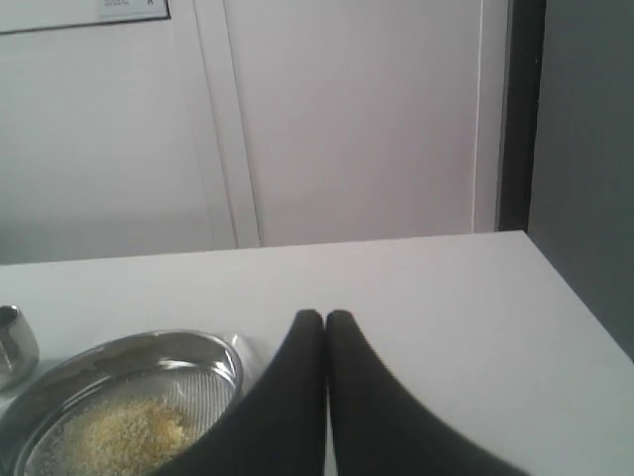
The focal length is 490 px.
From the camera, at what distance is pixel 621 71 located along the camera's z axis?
2.219 ft

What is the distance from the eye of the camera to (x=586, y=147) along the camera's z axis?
0.790 meters

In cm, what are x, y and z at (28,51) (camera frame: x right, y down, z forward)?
(-64.8, -37.4, 111.1)

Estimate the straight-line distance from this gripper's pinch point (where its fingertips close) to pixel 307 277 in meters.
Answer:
0.586

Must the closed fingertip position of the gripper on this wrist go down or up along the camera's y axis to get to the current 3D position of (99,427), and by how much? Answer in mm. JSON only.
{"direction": "down", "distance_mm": 153}

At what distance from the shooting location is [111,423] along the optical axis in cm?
43.5

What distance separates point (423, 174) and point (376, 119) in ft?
0.562

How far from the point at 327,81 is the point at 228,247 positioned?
0.492 metres

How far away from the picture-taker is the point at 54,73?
1127mm

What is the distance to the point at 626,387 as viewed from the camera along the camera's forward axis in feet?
1.514

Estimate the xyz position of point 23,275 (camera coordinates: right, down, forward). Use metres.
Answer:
(-0.472, 0.094, 0.796)

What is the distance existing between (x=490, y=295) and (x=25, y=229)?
119.7 cm

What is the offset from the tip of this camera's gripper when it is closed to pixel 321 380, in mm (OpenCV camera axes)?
(0, -4, -30)

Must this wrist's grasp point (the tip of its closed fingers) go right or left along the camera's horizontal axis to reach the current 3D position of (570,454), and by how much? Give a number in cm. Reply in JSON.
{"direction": "right", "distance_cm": 20.6}

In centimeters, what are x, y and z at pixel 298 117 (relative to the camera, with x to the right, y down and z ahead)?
(-3.9, -22.9, 112.1)

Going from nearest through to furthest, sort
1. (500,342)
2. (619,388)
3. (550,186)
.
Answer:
(619,388), (500,342), (550,186)

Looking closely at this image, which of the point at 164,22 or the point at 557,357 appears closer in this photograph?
the point at 557,357

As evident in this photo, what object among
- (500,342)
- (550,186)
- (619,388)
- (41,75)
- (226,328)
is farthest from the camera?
(41,75)

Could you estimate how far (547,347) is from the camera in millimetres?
522

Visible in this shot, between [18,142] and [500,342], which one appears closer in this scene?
[500,342]

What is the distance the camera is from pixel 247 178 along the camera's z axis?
46.77 inches

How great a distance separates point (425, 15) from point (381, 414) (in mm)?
1066

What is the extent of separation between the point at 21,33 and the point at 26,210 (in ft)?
1.448

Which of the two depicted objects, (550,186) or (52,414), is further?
(550,186)

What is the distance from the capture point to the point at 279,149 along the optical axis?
3.784 ft

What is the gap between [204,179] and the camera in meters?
1.198

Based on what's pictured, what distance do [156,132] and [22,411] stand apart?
2.647 feet
